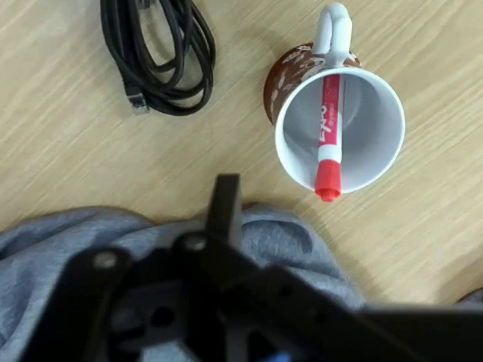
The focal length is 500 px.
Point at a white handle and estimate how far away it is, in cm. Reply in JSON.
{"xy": [332, 40], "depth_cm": 32.8}
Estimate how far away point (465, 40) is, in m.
0.43
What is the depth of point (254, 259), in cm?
40.6
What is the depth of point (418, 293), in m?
0.53
